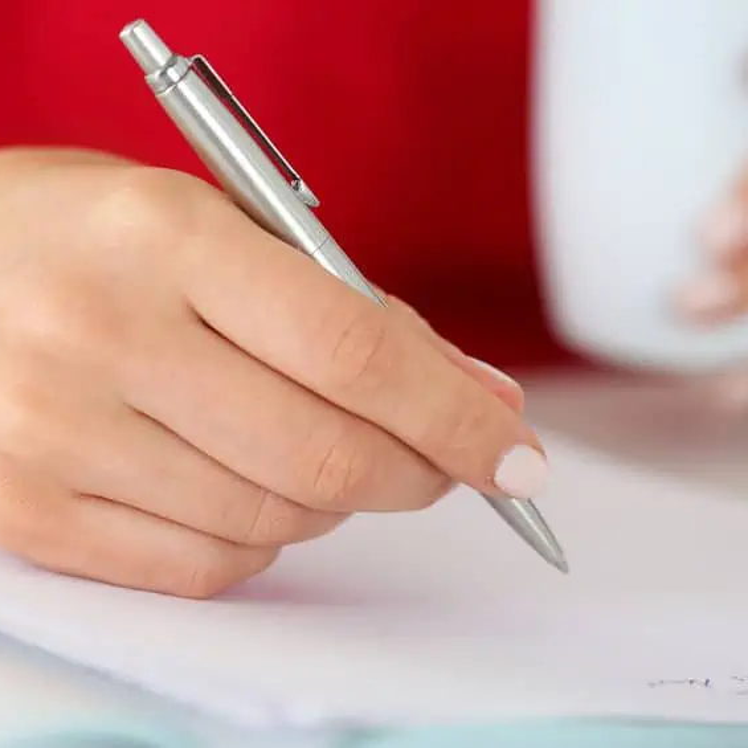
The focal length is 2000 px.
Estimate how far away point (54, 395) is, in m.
0.37
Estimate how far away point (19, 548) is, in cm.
38.1
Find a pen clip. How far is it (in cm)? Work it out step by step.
Pixel: (253, 127)
Edges: (193, 56), (317, 205)
Apparent size = sqrt((317 - 193)^2 + (205 - 56)^2) = 194 px
Actual size: about 3.6 cm
Distance from the camera = focal length * actual size / apparent size = 2000 * 3.6 / 194 = 37.1 cm
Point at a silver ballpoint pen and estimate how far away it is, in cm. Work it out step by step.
Pixel: (274, 197)
Edges: (135, 23), (564, 571)
Apparent size = sqrt((564 - 135)^2 + (571 - 23)^2) = 696 px
Actual size: about 12.9 cm
Distance from the camera = focal length * actual size / apparent size = 2000 * 12.9 / 696 = 37.1 cm
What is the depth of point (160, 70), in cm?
36.5
